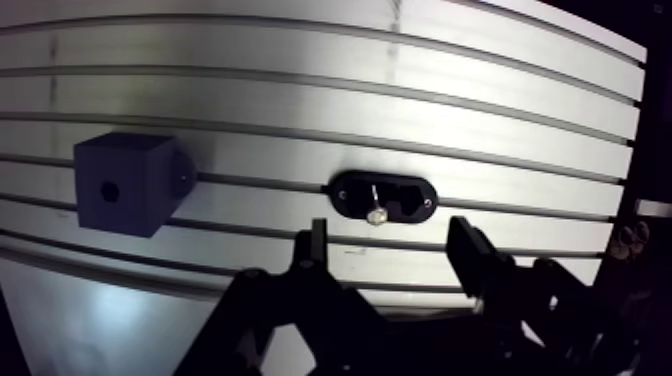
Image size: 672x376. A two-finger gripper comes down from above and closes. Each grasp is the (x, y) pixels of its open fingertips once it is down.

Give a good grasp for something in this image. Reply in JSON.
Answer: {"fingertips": [[374, 237], [381, 168]]}

